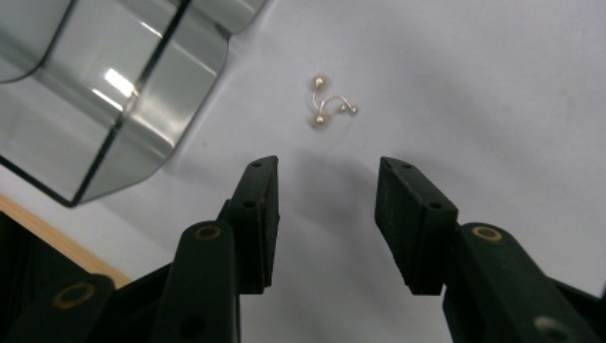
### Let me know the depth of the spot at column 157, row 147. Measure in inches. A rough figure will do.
5 in.

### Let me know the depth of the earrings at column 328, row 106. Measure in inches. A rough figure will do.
5 in.

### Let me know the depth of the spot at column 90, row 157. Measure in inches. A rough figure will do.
5 in.

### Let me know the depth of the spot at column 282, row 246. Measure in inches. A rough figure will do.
5 in.

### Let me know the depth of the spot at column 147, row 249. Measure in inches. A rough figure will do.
5 in.

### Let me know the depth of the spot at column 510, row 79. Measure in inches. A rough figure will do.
4 in.

